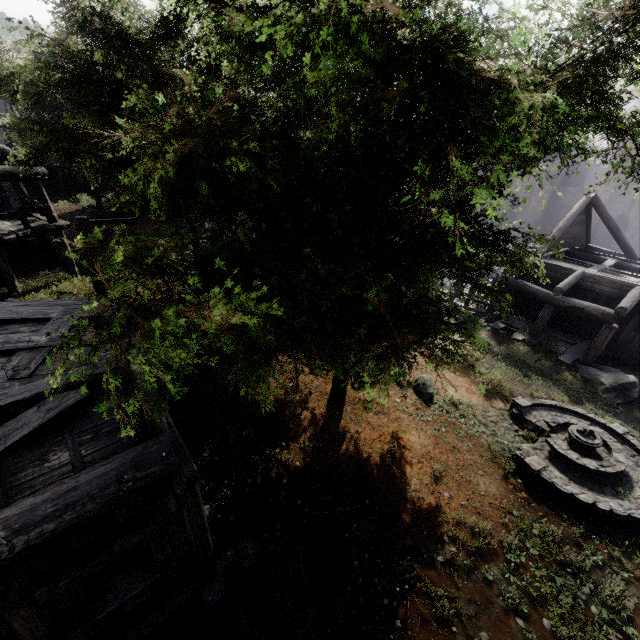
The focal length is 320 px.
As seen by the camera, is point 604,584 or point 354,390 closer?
point 604,584

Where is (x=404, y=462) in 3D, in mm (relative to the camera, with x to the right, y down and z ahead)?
(2306, 3890, 8734)

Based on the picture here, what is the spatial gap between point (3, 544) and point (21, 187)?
18838 millimetres

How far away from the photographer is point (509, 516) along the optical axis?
7703 millimetres

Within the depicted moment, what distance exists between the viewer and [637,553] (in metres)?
7.19

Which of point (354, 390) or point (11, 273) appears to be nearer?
point (354, 390)

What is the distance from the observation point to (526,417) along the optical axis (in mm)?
10477

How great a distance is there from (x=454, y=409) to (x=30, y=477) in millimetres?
10716

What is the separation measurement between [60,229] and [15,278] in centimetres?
292

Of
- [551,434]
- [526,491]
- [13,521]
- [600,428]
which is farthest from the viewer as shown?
[600,428]

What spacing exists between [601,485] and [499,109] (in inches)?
400

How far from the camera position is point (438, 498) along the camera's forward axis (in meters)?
7.88

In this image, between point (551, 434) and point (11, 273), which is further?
point (11, 273)

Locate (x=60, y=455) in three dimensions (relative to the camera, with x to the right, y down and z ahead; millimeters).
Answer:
(-3491, 1823, 4305)

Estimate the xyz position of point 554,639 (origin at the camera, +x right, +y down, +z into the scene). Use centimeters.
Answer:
(422, 575, 576)

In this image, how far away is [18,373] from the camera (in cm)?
520

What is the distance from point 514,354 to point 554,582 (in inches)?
370

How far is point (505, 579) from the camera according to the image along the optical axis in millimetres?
6516

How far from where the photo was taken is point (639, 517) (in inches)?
296

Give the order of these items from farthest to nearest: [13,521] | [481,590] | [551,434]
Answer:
[551,434]
[481,590]
[13,521]

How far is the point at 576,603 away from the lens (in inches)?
247

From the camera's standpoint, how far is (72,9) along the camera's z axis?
909 cm

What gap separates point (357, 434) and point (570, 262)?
52.8 feet
